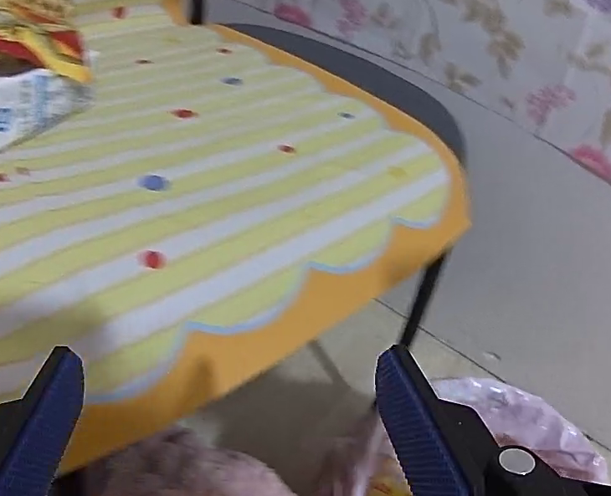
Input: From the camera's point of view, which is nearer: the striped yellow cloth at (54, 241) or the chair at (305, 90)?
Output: striped yellow cloth
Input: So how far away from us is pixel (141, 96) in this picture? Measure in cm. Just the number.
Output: 36.5
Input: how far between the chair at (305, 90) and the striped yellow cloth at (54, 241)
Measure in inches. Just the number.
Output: 10.4
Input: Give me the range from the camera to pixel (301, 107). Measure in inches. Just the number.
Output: 15.5
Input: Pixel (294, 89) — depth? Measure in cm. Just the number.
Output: 41.5
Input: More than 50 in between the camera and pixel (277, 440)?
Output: Nope
